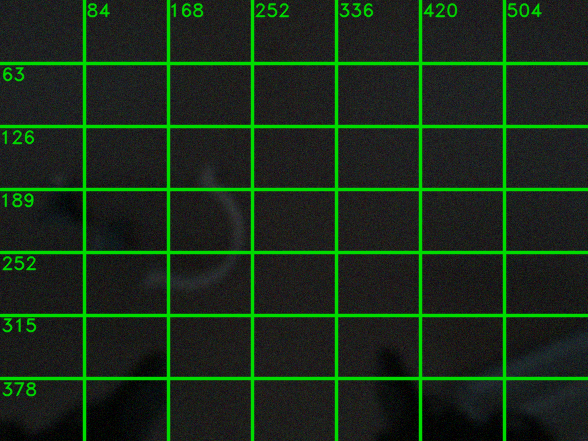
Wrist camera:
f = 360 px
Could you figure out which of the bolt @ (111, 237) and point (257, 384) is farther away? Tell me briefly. Point (257, 384) is further away.
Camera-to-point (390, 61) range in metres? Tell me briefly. Roughly 0.461 metres.
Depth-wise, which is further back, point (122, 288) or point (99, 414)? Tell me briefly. The farther one is point (122, 288).
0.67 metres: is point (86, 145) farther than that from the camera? no
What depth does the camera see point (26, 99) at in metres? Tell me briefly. Looks like 0.460 metres.
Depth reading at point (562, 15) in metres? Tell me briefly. It's about 0.452 metres away.
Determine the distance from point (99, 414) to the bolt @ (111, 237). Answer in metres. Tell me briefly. Just about 0.441 metres.
